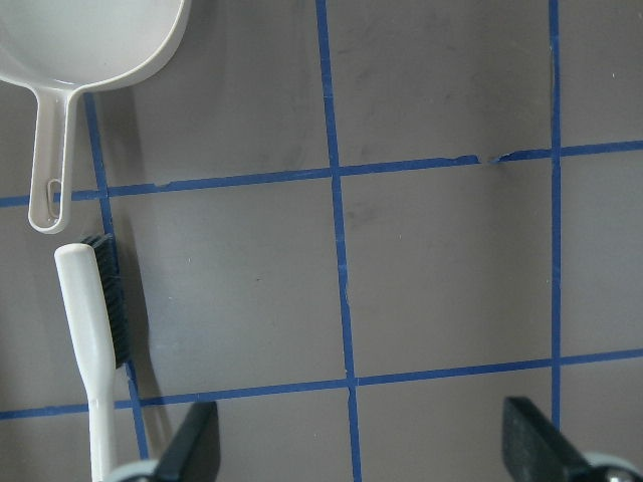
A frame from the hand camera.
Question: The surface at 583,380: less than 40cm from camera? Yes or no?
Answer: no

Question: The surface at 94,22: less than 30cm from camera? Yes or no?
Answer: no

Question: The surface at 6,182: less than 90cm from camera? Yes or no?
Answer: yes

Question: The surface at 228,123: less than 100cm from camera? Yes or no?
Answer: yes

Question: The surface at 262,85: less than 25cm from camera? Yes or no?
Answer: no

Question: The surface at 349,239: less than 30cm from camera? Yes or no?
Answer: no

